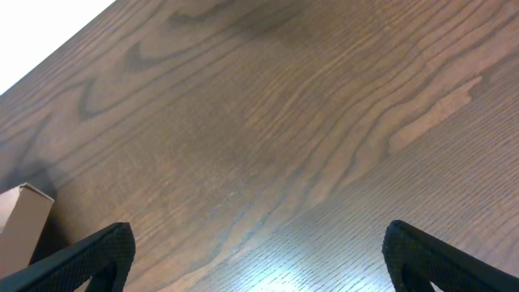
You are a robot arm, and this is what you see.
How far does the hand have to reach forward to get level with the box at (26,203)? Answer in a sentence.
Ignoring sideways offset, the box at (26,203) is ahead of the fingertips along the approach axis by 17.4 centimetres.
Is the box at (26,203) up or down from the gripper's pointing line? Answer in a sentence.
In the gripper frame, pointing straight at the box at (26,203) requires the gripper to move down.
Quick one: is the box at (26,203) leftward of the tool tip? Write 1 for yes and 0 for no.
1
